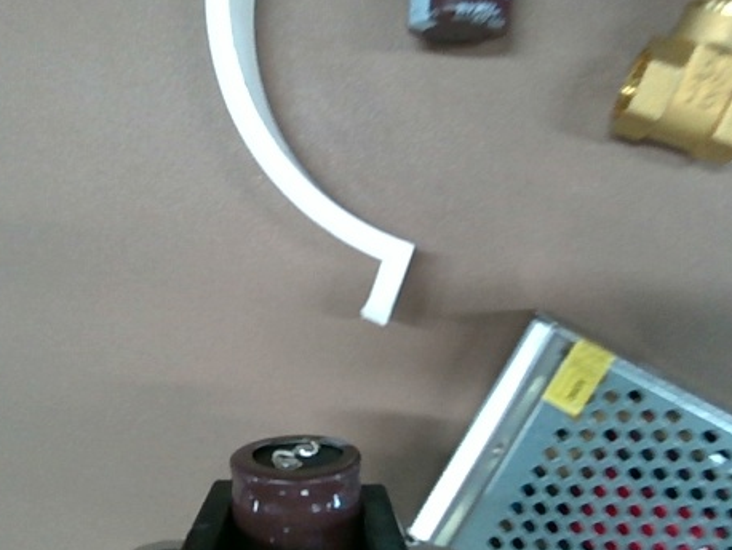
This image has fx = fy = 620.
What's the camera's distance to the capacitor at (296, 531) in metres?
about 0.127 m
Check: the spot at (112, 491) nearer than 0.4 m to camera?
yes
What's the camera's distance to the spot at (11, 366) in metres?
about 0.227 m
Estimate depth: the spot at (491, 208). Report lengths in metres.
about 0.201 m
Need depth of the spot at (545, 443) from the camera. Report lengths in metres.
about 0.167 m
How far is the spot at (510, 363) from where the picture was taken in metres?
about 0.192 m
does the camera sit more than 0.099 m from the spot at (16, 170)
yes
